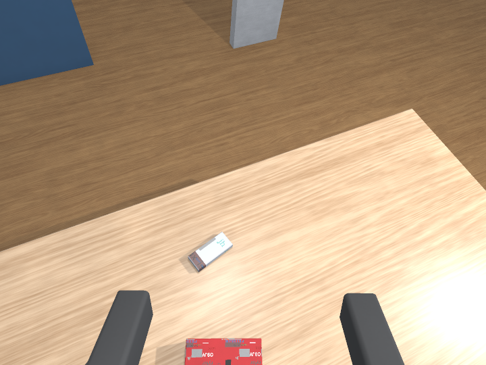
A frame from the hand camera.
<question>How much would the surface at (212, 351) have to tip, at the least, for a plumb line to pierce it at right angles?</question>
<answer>0°</answer>
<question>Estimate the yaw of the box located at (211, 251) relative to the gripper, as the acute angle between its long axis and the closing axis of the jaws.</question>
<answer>41°</answer>
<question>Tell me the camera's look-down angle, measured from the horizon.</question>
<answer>59°</answer>
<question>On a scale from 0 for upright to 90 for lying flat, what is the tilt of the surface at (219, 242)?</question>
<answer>90°</answer>
